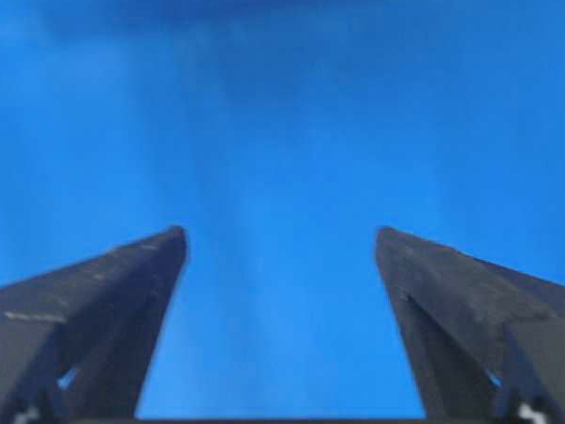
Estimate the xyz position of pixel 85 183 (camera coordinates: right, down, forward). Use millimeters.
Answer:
(-78, -11, 239)

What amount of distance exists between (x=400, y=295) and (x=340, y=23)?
122 mm

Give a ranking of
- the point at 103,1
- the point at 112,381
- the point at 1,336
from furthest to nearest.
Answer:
the point at 103,1 > the point at 112,381 > the point at 1,336

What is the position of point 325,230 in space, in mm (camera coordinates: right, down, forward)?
(17, 7, 242)

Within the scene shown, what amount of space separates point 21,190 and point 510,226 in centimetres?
19.3

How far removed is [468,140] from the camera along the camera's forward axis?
0.767 ft

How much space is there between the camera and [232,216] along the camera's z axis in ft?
0.793

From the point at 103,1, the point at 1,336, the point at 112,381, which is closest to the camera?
the point at 1,336

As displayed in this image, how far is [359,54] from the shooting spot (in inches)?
8.97

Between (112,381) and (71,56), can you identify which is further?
(71,56)

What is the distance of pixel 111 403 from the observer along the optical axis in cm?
12.0

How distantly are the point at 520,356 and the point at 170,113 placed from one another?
17.7 centimetres

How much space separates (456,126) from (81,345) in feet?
0.579

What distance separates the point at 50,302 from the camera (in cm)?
9.5

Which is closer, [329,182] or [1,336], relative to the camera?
[1,336]

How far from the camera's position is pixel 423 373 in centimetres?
12.8

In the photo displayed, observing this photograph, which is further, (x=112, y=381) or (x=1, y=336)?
(x=112, y=381)

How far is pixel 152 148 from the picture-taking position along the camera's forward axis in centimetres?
23.6

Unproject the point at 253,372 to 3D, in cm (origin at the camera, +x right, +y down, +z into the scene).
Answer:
(-1.2, 6.8, 25.6)

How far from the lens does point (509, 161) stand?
23.5cm

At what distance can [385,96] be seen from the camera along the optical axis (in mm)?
231

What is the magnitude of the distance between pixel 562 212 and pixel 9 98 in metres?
0.218
